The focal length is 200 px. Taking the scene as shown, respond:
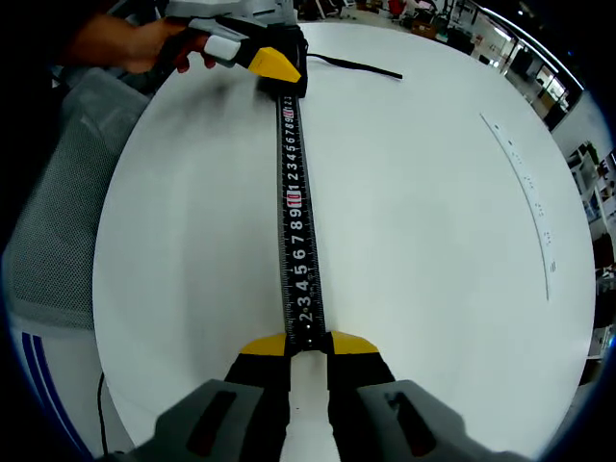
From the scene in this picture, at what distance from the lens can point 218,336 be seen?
0.124 metres

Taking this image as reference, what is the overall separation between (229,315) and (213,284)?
0.026 meters

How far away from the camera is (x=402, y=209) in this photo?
0.147m

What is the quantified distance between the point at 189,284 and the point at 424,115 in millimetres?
296

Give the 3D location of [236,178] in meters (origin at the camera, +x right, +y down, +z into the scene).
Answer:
(-0.064, -0.050, 0.159)

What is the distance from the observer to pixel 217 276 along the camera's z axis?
13.6cm

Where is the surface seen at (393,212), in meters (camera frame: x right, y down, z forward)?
(0.063, -0.020, 0.146)

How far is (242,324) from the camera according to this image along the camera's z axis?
12.6cm

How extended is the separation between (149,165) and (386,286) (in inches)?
10.85

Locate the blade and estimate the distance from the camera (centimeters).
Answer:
[295,220], 12.9 centimeters

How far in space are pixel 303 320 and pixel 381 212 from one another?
3.74 inches

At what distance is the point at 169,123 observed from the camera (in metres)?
0.194

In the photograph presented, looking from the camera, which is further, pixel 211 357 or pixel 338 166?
pixel 338 166

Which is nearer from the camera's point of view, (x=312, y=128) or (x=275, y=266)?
(x=275, y=266)

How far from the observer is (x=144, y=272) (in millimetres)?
138

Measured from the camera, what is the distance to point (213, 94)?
20.5 cm

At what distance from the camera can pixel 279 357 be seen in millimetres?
80
